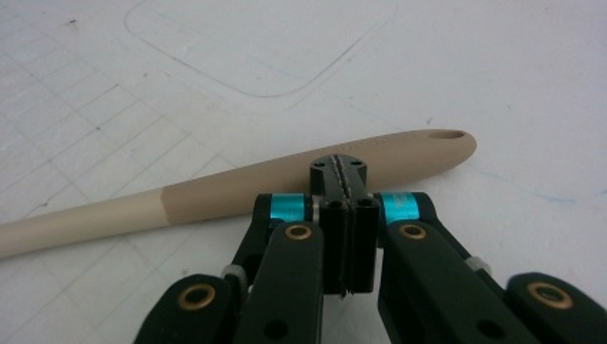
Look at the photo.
> distance camera the point at [105, 126]
A. 5.7 in B. 2.5 in C. 3.8 in
A.
> Checking: how far is the point at [587, 227] from my camera right now?
A. 4.3 in B. 6.1 in C. 3.0 in D. 2.1 in
A.
> Is the point at [56, 208] nearer to the camera than the point at [278, 45], or the other way round?
A. the point at [278, 45] B. the point at [56, 208]
B.
